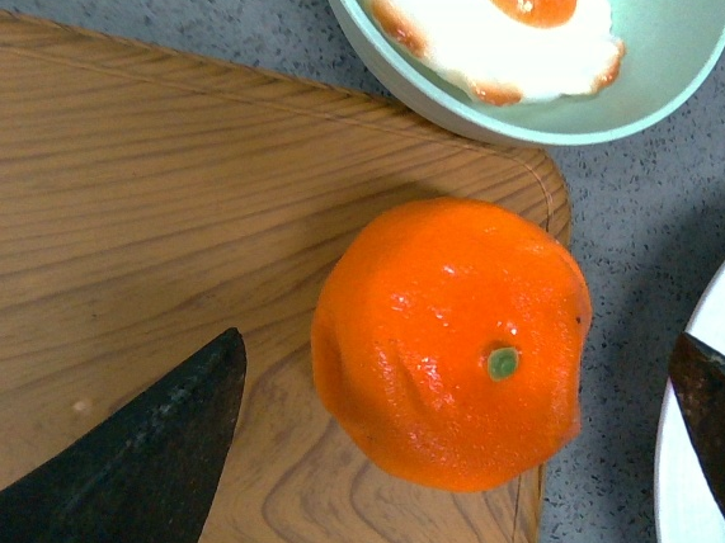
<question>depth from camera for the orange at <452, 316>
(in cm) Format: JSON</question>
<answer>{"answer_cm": 10.8}</answer>
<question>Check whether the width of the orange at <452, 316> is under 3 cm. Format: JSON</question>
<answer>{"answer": false}</answer>
